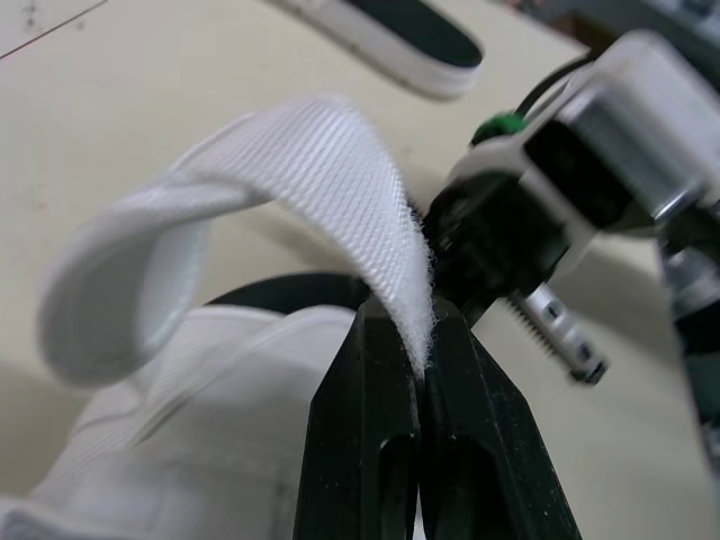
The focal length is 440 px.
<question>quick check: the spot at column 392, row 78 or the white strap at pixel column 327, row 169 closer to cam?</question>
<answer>Pretty sure it's the white strap at pixel column 327, row 169.</answer>
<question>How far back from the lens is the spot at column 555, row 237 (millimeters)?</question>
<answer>Looks like 155 millimeters.</answer>
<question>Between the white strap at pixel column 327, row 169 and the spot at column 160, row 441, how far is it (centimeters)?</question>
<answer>Estimated: 7.8 centimeters.</answer>
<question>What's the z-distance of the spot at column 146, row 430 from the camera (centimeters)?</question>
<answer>Somewhere near 10.2 centimeters.</answer>
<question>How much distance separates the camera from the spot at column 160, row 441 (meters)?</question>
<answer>Roughly 0.101 meters from the viewpoint.</answer>
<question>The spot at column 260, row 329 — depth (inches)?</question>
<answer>It's 5.2 inches away.</answer>
